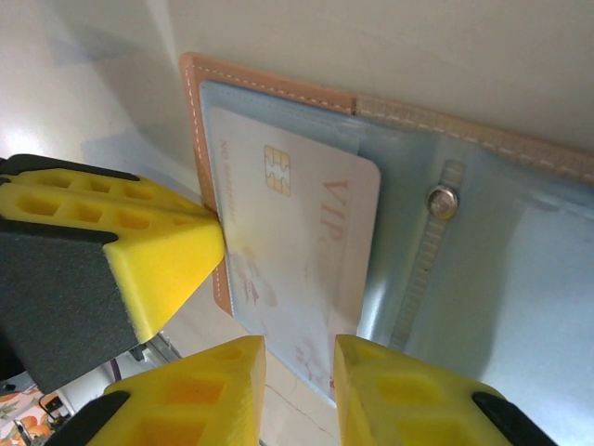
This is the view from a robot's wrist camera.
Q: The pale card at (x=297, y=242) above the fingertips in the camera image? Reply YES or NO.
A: YES.
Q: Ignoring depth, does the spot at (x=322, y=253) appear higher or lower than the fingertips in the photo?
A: Higher.
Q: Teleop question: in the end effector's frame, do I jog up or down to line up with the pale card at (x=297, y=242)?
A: Up.
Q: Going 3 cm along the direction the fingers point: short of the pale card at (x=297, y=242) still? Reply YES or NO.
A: NO.
